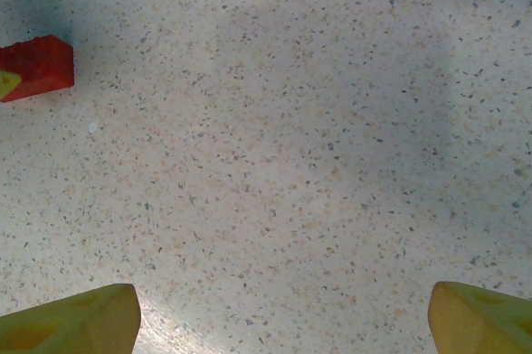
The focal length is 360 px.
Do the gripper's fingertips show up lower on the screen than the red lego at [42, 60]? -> Yes.
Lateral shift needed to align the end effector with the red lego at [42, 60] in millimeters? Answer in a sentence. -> With respect to the gripper tips, the lateral displacement of the red lego at [42, 60] is 163mm to the left.
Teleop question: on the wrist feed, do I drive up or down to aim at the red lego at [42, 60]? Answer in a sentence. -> Per the wrist feed, pointing the jaws at the red lego at [42, 60] needs a move up.
